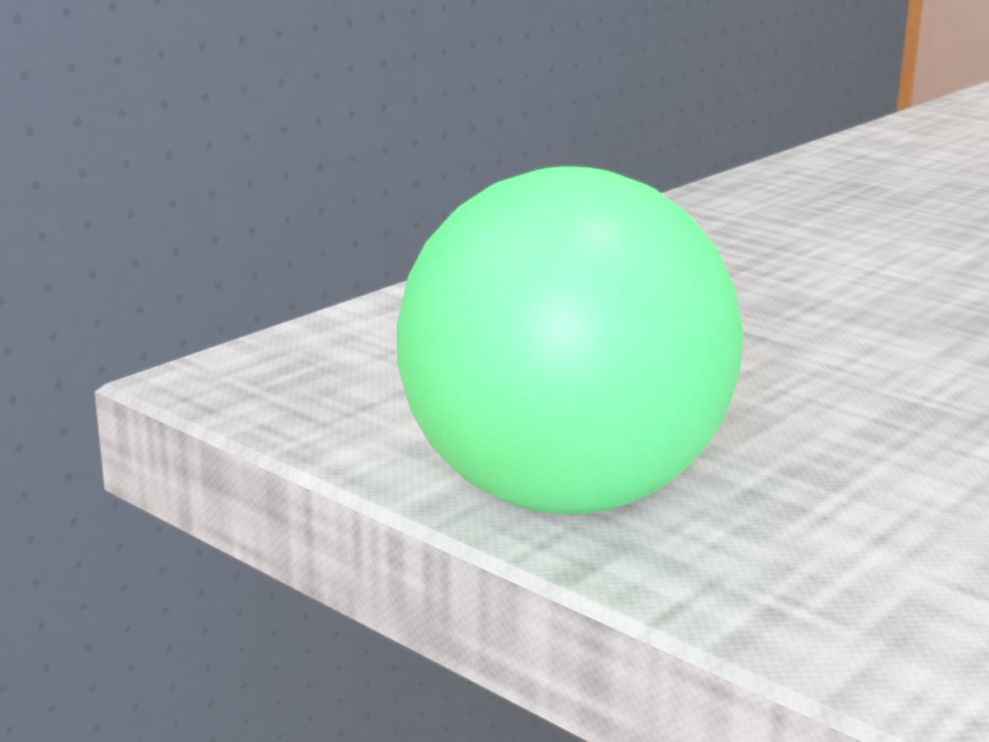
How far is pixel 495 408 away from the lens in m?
0.26

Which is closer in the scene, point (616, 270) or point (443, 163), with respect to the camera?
point (616, 270)

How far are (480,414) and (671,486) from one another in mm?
60

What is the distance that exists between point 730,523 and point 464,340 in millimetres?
69

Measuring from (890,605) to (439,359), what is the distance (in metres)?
0.09

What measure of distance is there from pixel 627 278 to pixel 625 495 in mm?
43

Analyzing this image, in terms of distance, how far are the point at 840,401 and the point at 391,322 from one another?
0.389 ft

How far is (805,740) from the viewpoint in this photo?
9.29 inches

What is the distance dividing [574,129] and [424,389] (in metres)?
0.67

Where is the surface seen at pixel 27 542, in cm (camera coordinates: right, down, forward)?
(-21.6, 8.0, 68.5)

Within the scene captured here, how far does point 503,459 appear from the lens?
265 millimetres

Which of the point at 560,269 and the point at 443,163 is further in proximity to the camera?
the point at 443,163

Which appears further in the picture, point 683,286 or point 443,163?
point 443,163

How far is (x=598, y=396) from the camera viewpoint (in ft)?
0.84

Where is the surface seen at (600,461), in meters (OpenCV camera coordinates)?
(0.019, 0.016, 0.262)

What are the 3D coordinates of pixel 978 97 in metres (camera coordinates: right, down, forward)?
(0.215, -0.122, 0.658)

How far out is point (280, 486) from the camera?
31.1cm

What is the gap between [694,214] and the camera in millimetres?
485

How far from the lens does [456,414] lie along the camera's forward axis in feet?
0.87

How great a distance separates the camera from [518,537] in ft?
0.93

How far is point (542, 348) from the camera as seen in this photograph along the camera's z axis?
254mm
